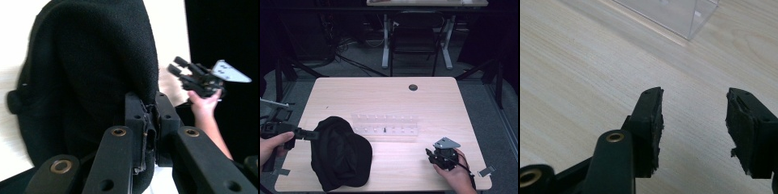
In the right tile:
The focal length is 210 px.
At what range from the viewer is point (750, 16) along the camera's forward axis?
201 millimetres

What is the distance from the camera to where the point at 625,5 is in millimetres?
206

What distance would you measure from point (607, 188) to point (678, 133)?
3.95 inches

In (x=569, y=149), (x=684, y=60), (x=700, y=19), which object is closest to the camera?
(x=569, y=149)

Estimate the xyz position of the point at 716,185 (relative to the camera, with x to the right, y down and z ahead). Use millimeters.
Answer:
(44, 58, 131)

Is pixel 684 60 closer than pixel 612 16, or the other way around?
pixel 684 60

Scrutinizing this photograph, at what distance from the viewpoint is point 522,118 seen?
15.6 centimetres

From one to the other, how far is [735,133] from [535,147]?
0.420 feet

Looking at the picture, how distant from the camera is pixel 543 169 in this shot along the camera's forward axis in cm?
6.3

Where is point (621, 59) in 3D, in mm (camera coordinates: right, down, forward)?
(-22, -32, 178)

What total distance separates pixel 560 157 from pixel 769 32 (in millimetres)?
212

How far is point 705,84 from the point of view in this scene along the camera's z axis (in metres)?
0.165

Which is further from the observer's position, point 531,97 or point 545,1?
point 545,1

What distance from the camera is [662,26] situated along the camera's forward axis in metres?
0.194

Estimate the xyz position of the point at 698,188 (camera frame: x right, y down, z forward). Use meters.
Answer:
(0.032, 0.059, 0.131)

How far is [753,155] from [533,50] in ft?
0.603

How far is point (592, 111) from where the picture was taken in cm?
15.7

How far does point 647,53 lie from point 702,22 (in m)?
0.066

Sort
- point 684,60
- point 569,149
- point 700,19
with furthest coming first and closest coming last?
point 700,19, point 684,60, point 569,149

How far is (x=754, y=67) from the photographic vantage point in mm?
172

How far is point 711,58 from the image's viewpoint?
0.177 m

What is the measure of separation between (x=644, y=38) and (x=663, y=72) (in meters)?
0.040

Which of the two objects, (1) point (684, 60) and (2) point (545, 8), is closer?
(1) point (684, 60)
